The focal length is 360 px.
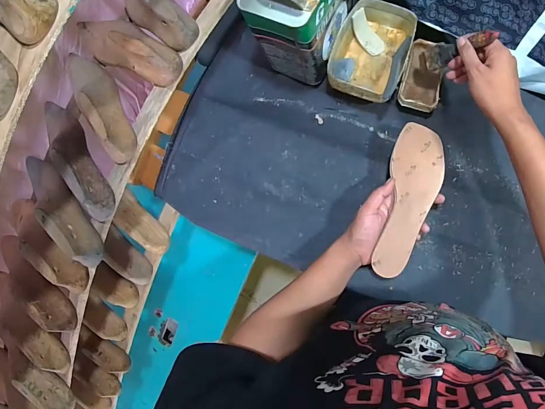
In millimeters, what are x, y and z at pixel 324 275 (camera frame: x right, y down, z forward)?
(70, 98, 489)

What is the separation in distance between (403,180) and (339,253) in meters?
0.144

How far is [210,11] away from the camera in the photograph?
48.4 cm

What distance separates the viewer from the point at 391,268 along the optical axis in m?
0.499

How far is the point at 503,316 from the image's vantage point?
0.503 metres

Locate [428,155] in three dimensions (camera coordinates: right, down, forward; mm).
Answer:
(237, -74, 504)

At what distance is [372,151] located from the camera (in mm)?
596

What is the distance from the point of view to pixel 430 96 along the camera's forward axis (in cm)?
55.3

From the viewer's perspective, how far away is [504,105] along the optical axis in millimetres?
352

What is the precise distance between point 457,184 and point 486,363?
1.210 ft

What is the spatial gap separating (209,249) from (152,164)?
30.7 centimetres

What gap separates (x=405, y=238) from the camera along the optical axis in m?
0.493

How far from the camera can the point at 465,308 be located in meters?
0.527

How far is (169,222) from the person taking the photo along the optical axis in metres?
0.689

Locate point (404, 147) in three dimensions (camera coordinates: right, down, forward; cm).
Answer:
(20.0, -8.6, 51.3)

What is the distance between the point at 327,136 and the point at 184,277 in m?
0.556
